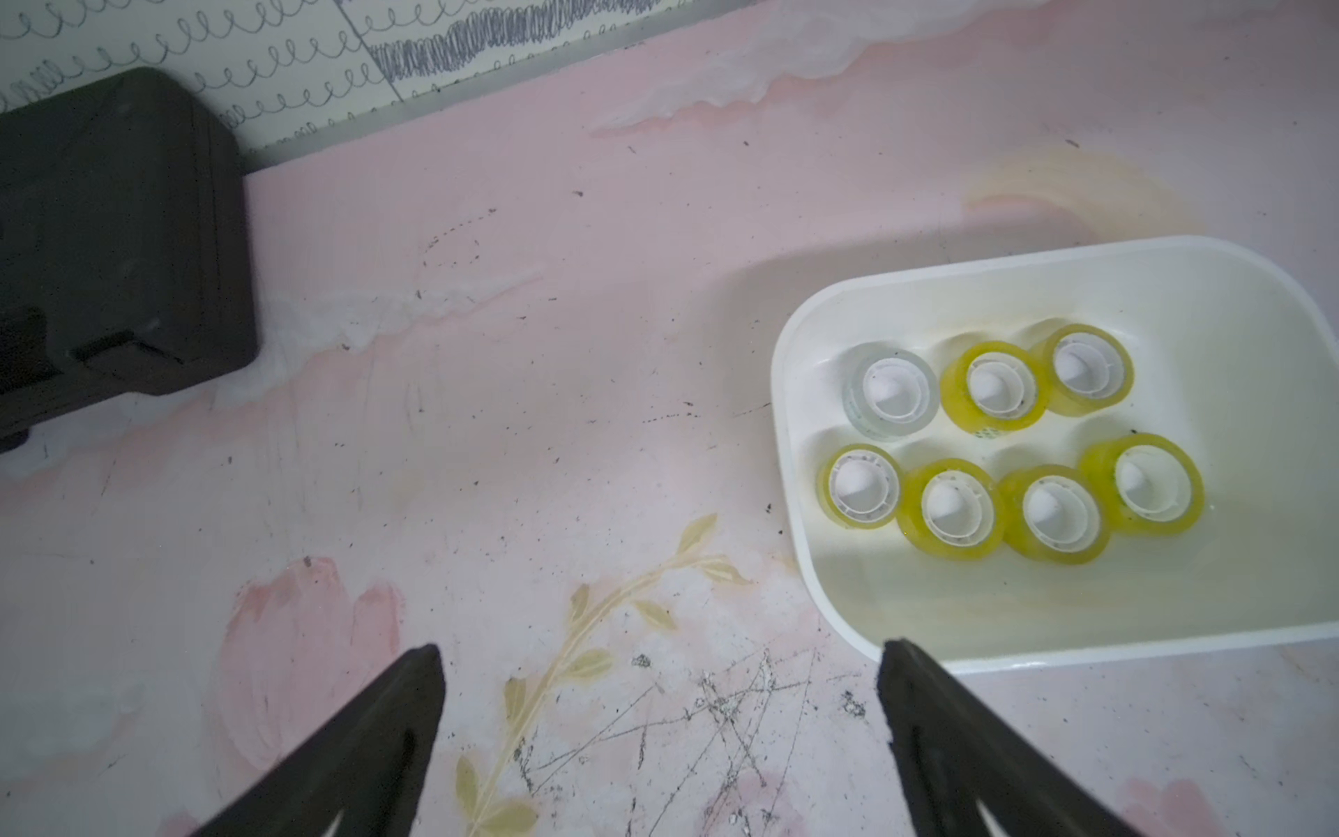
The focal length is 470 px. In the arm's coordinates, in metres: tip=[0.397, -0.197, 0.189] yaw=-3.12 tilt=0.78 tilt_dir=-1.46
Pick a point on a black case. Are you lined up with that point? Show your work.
Black case: pixel (127, 306)
Where the gripper would land if lowered straight down: (689, 606)
Error right in the image ≈ -0.299 m
Error up in the image ≈ 0.147 m
Image right, in the arm's axes = (cos(yaw), sin(yaw)) = (cos(-3.12), sin(-3.12)) = (-1.000, -0.022)
Image up, in the arm's axes = (-sin(yaw), cos(yaw)) = (0.022, -1.000)
Move = error right × image right + error up × image up = -0.299 × (-1.000, -0.022) + 0.147 × (0.022, -1.000) = (0.302, -0.140) m
Target = tip + move = (0.397, -0.197) + (0.302, -0.140) = (0.699, -0.337) m
Length of the move = √(0.302² + (-0.140)²) = 0.333 m
Lined up (within 0.02 m)? 0.333 ≥ 0.02, so no
